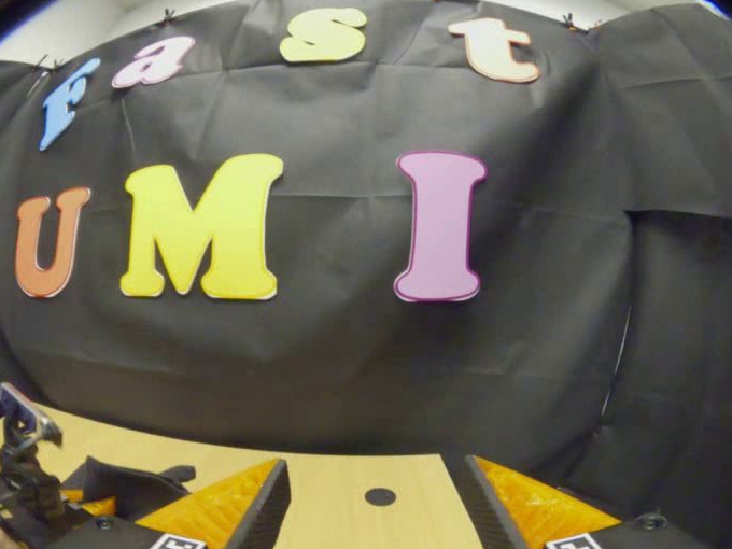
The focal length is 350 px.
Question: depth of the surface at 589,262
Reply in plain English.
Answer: In this image, the depth of the surface at 589,262 is roughly 827 mm.

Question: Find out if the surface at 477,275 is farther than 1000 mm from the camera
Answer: no

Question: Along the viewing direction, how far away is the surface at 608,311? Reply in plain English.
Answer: The photo places the surface at 608,311 at a depth of 815 mm.

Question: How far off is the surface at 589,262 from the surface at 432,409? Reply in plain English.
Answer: The distance separating the surface at 432,409 and the surface at 589,262 is roughly 633 mm.

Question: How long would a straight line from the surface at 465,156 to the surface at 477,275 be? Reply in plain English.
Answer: The 3D distance between the surface at 465,156 and the surface at 477,275 comes to 330 mm.

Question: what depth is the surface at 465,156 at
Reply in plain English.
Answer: The z-distance from the camera to the surface at 465,156 is 779 mm.

